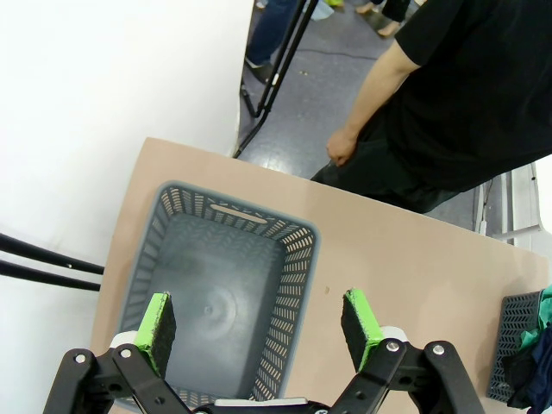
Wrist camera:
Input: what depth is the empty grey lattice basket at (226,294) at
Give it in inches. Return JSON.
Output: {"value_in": 19.2}
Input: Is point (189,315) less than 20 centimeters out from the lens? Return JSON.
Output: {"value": false}
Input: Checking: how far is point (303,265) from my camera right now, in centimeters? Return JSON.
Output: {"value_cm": 44.1}
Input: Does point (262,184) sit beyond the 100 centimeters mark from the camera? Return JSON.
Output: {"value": false}
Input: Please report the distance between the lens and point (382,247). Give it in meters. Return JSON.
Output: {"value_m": 0.579}
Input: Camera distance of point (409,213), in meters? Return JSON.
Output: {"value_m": 0.613}
